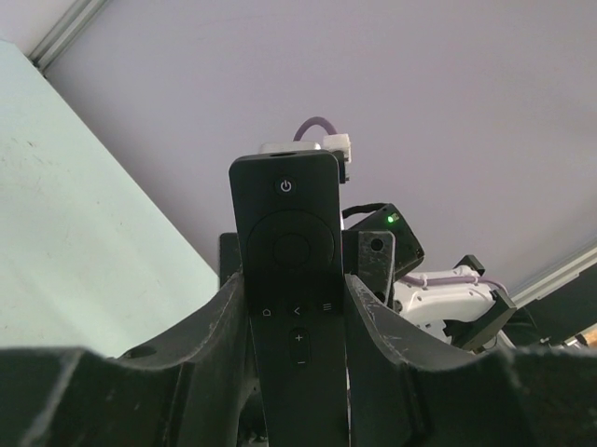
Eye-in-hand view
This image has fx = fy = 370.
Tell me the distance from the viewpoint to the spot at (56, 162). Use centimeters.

58 centimeters

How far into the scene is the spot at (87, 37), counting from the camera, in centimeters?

73 centimeters

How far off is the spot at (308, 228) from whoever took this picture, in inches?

5 inches

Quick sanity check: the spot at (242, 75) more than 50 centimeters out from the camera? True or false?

true

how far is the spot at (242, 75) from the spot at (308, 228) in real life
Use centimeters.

68 centimeters

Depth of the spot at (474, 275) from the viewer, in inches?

19 inches

